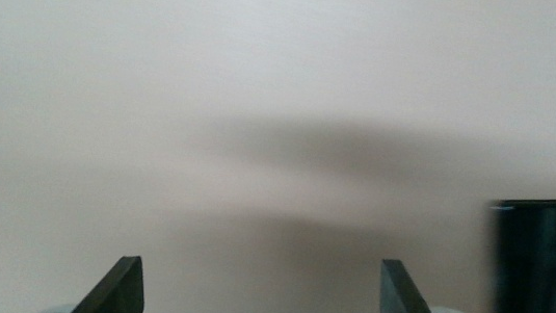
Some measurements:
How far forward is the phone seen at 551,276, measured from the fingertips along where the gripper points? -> 10.0 centimeters.
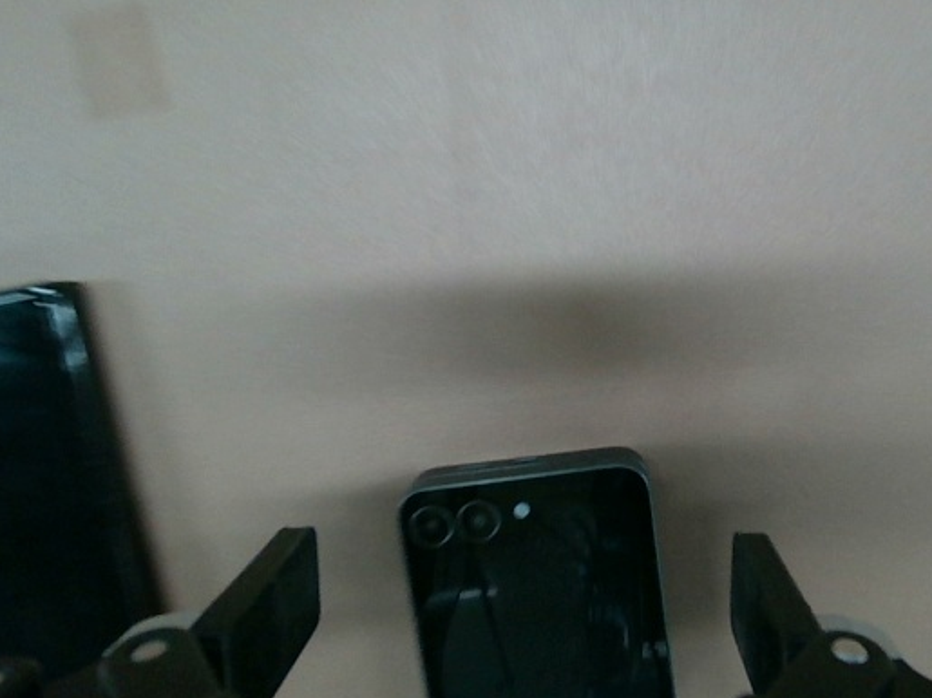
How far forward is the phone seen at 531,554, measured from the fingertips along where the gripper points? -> 2.6 centimeters.
